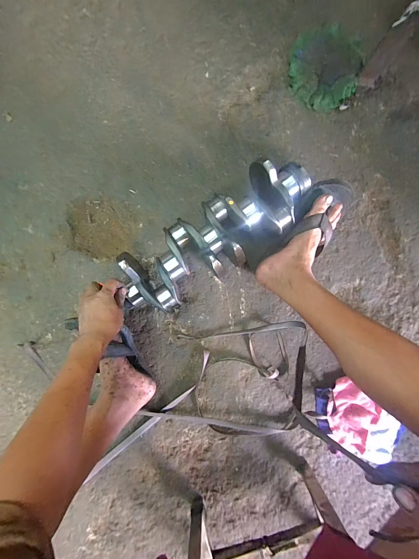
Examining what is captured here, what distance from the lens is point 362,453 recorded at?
652 millimetres

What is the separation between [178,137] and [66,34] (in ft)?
1.330

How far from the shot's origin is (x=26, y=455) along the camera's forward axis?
0.920 ft

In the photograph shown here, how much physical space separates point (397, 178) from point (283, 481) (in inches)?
31.56

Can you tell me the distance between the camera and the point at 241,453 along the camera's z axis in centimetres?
64.9

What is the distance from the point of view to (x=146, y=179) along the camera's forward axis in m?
0.682

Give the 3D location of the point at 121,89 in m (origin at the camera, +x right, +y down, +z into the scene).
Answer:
(-0.229, -0.491, 0.703)

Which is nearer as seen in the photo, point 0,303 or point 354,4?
point 0,303

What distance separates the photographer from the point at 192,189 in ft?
2.274

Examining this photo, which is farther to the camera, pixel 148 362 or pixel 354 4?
pixel 354 4

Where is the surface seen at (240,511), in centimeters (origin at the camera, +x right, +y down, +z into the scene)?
(7.3, 55.1, 64.3)

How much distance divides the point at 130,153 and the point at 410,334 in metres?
0.844

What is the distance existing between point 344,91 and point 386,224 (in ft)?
1.149

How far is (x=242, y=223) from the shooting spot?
586mm

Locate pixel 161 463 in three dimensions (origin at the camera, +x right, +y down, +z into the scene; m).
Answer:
(-0.115, 0.438, 0.646)

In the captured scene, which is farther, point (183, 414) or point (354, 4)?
point (354, 4)

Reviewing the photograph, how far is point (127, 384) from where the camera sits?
56.0 centimetres

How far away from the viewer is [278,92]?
2.305ft

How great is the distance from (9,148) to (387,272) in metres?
1.006

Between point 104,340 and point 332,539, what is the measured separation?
0.450 metres

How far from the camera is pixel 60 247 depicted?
26.56 inches
